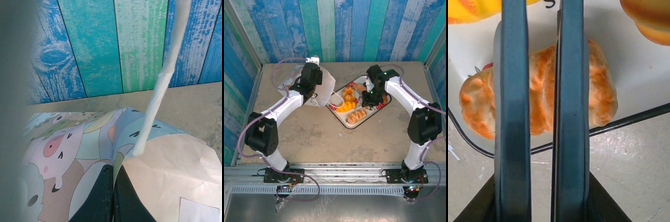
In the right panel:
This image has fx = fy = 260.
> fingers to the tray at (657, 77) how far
Approx. 0.13 m.
